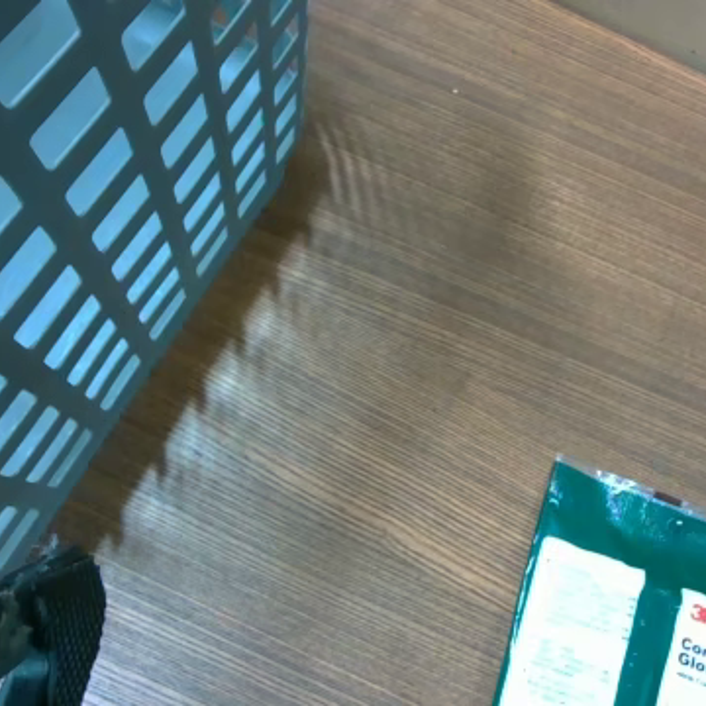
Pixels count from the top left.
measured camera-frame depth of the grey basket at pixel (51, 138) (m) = 0.16
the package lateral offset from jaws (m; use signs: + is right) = 0.10
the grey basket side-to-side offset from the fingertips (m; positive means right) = -0.09
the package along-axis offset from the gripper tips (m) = 0.15
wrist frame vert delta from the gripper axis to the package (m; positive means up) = -0.18
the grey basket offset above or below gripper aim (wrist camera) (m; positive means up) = 0.05
